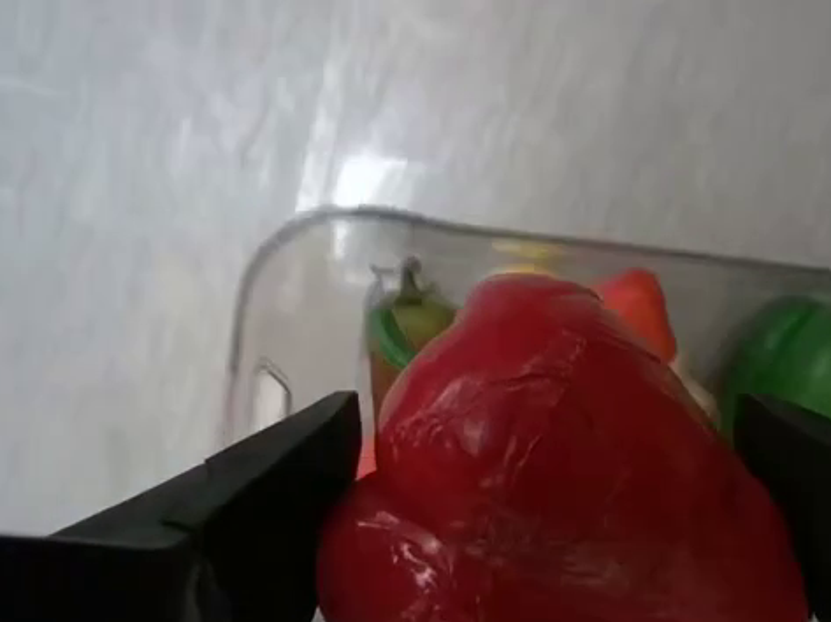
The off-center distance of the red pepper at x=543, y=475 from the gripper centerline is 4 millimeters to the left.
